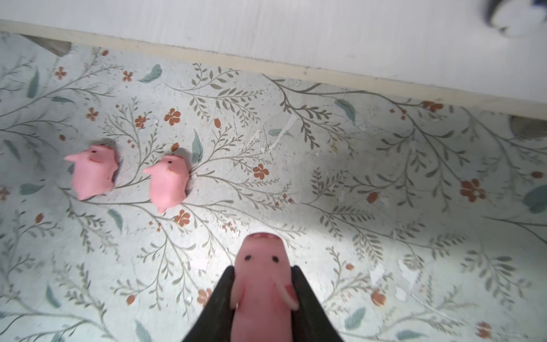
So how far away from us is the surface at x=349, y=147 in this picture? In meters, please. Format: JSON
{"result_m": 0.17}
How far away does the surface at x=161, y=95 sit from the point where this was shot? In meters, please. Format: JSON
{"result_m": 0.20}
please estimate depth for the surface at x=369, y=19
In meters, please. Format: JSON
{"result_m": 0.11}
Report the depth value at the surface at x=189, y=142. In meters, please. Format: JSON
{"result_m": 0.19}
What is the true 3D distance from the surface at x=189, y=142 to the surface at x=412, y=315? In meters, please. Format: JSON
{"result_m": 0.24}
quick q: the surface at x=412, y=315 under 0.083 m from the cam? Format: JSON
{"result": false}
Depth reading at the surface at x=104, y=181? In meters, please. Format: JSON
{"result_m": 0.19}
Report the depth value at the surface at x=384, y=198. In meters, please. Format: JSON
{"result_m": 0.17}
